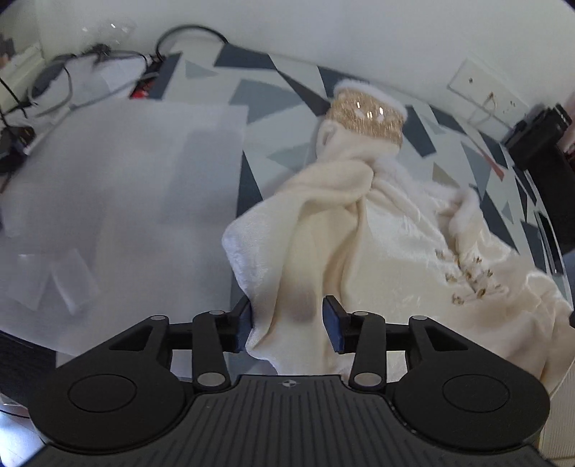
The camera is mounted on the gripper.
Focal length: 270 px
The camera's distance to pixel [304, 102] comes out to 37.5cm.
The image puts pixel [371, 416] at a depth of 4.6cm.
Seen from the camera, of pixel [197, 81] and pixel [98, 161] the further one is pixel [197, 81].
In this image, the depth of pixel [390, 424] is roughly 4.3cm.
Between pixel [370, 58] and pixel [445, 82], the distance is 19.9cm.
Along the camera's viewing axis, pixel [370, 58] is 44.1cm out.
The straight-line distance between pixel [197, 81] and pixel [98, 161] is 20.5cm.
